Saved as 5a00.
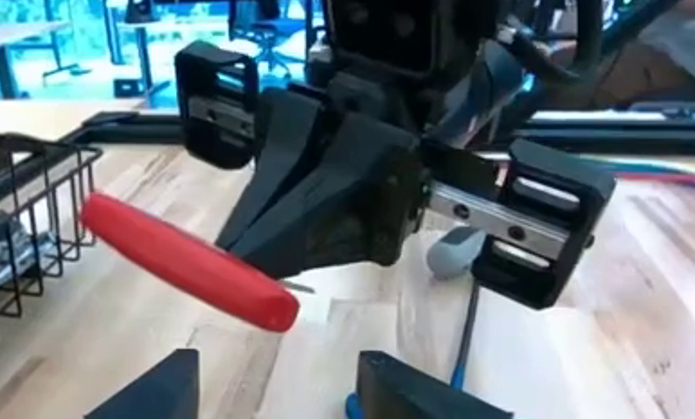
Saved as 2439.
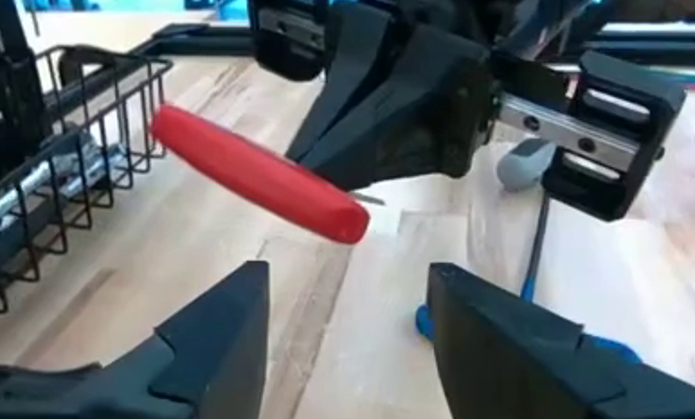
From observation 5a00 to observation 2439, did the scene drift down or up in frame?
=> Up
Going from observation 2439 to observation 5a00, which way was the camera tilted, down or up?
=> Up
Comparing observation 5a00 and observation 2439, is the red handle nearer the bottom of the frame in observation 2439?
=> No
